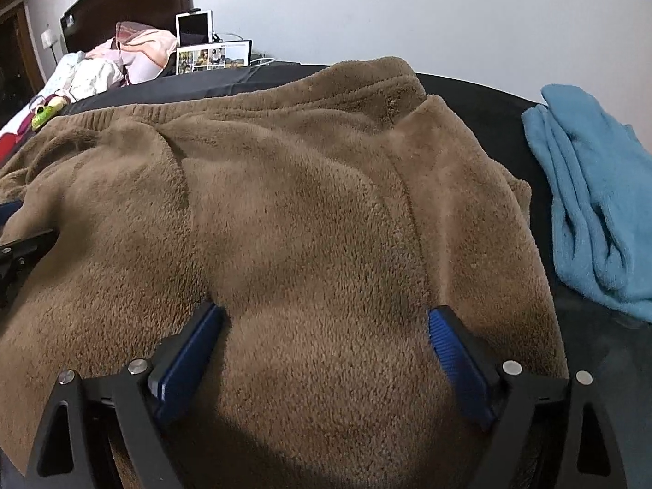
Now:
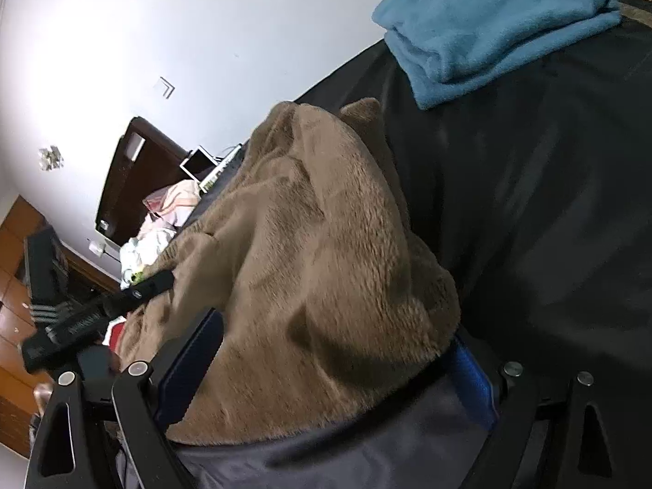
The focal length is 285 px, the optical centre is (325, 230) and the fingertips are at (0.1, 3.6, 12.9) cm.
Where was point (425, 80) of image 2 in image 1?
[589, 259]
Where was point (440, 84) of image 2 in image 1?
[596, 282]
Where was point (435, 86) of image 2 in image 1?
[590, 277]
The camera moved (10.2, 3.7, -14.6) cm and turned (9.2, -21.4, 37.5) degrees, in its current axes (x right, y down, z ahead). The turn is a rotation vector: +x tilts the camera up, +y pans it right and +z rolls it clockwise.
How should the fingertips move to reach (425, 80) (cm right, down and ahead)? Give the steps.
In image 1: (589, 259)
Lens distortion: too large to triangulate
Depth ≈ 20.8 cm
Right of the camera ≈ 8.5 cm
Down from the camera ≈ -12.8 cm
Offset = (right, down, depth) − fingertips = (8.5, -12.8, 20.8) − (0.1, 3.6, 12.9) = (8.4, -16.4, 7.9) cm
Would the fingertips close on that exact spot? no
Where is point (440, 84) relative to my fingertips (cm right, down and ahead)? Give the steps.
In image 1: (596, 282)
Lens distortion: too large to triangulate
Depth ≈ 19.9 cm
Right of the camera ≈ 9.5 cm
Down from the camera ≈ -12.0 cm
Offset = (right, down, depth) − fingertips = (9.5, -12.0, 19.9) − (0.1, 3.6, 12.9) = (9.4, -15.6, 7.0) cm
Would the fingertips close on that exact spot? no
